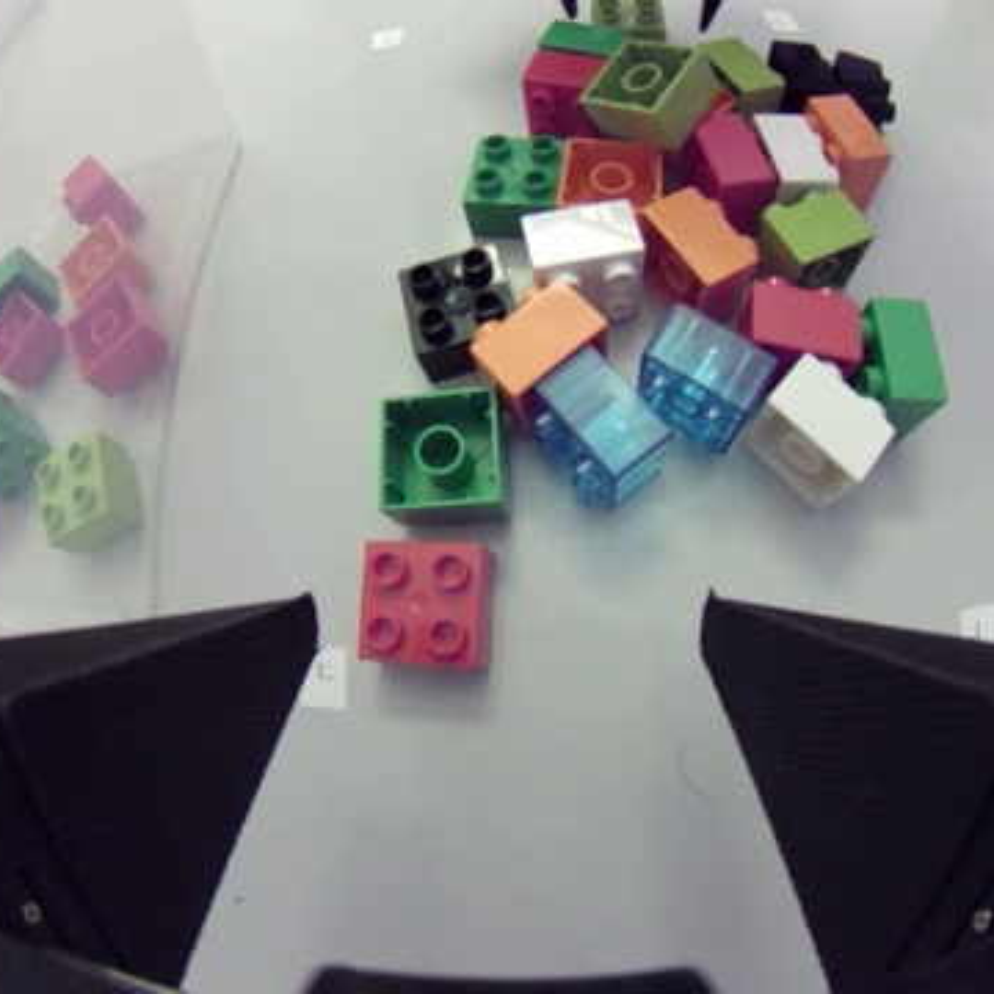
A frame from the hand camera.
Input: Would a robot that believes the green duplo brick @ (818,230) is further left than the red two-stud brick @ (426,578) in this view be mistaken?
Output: yes
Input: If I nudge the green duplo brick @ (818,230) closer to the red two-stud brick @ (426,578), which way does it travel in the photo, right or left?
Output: left
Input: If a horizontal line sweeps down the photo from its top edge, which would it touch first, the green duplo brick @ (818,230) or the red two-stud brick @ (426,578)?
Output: the green duplo brick
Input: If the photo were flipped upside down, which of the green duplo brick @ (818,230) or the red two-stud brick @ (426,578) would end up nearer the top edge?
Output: the red two-stud brick
